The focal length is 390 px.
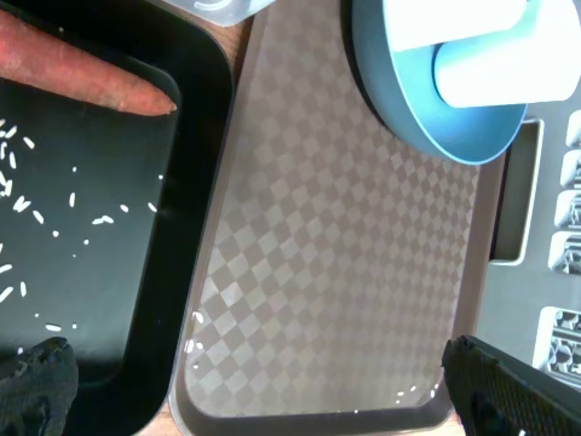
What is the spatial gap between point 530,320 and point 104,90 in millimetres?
400

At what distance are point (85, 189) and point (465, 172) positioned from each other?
0.34 m

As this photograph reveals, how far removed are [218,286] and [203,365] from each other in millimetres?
46

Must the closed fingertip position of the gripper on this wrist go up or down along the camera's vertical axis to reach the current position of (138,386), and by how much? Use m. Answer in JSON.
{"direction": "down", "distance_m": 0.045}

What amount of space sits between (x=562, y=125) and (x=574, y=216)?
92 mm

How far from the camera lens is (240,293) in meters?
0.23

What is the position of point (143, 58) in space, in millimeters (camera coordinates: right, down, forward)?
(-74, -80, 191)

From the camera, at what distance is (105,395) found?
0.586 feet

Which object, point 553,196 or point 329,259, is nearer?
point 329,259

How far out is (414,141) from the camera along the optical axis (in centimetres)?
29.2

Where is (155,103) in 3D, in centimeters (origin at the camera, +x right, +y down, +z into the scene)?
(-6.4, -5.4, 18.1)

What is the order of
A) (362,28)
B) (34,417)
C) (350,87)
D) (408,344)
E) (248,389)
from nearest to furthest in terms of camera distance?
(34,417)
(248,389)
(362,28)
(350,87)
(408,344)

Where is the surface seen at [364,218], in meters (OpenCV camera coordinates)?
(0.055, 0.000, 0.301)

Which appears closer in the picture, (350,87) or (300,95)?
(300,95)

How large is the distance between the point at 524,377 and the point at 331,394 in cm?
23.4

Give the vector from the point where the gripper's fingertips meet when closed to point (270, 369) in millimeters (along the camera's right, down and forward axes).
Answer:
(-4, 64, 157)

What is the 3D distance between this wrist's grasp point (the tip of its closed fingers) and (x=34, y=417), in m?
0.05

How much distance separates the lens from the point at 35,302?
16.7 cm

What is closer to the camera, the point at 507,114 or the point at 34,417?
the point at 34,417

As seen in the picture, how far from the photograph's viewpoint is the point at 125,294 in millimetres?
192

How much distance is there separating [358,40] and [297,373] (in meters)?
0.23

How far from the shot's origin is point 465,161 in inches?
11.74

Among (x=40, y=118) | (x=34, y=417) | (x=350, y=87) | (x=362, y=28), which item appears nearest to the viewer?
(x=34, y=417)

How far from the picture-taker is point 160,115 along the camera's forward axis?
199 mm

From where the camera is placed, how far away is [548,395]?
2.69 inches

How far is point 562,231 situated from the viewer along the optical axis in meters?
0.38

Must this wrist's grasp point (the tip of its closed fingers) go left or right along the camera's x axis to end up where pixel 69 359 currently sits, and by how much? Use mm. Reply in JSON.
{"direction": "left", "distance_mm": 44}
